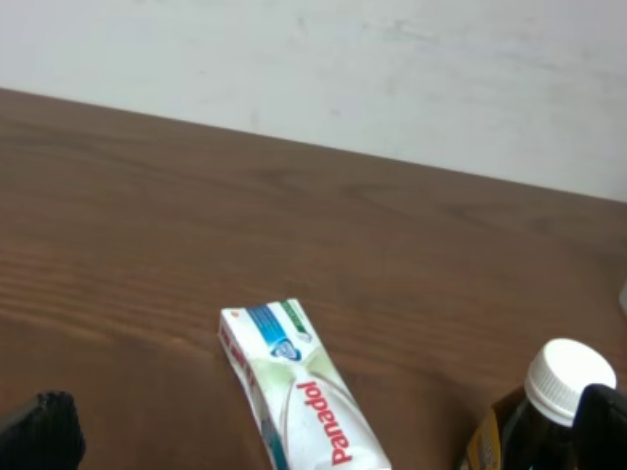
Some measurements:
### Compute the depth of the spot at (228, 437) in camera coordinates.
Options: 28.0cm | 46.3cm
28.0cm

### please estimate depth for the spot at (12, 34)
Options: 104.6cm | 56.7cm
56.7cm

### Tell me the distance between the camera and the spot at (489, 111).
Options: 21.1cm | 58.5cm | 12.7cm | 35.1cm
58.5cm

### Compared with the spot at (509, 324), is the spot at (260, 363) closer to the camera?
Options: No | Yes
Yes

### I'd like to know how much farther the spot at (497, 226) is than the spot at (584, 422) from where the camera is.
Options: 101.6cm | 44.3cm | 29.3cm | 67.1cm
44.3cm

